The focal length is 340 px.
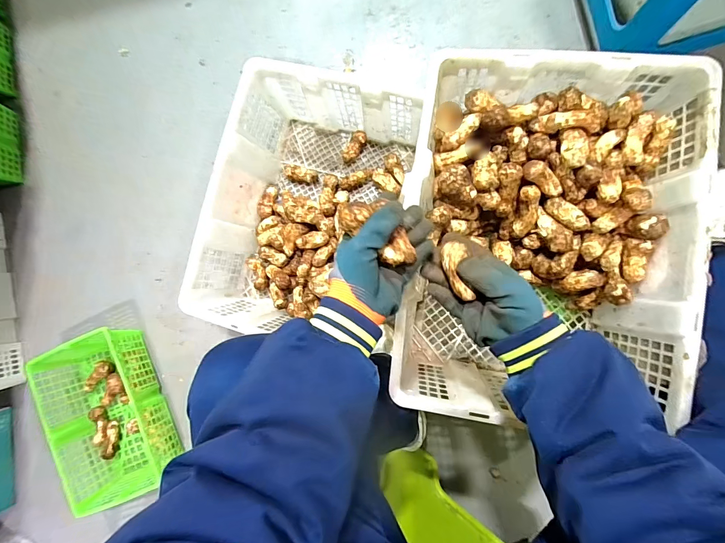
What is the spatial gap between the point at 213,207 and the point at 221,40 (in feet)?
1.531

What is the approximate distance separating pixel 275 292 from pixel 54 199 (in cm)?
64.4

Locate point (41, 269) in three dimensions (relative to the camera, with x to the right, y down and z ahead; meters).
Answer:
(-0.792, -0.006, 0.839)

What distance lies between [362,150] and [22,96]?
0.881 meters

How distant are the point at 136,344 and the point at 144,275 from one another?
0.162 metres

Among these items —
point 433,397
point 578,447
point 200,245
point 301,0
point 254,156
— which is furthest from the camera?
point 301,0

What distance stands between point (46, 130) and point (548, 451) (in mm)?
1210

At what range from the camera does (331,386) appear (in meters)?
0.267

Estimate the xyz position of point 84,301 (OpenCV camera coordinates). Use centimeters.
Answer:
(-67.5, 7.3, 82.6)

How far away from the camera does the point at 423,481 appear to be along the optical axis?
0.607 meters

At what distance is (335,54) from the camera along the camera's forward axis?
74.0cm

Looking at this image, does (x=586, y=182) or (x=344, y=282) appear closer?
(x=344, y=282)

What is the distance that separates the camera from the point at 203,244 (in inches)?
23.66

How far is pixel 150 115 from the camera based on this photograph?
80.5 centimetres

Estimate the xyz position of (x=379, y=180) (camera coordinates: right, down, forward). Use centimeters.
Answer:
(3.6, -18.6, 69.2)

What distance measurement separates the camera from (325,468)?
25.4 centimetres

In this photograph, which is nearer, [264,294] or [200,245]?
[200,245]

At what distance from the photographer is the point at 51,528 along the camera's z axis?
88.3cm

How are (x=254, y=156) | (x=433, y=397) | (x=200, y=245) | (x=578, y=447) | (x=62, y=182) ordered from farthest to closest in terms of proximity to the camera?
(x=62, y=182) → (x=254, y=156) → (x=200, y=245) → (x=433, y=397) → (x=578, y=447)

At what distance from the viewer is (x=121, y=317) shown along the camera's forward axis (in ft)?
2.730

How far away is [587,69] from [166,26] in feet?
2.952

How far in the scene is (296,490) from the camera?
0.779ft
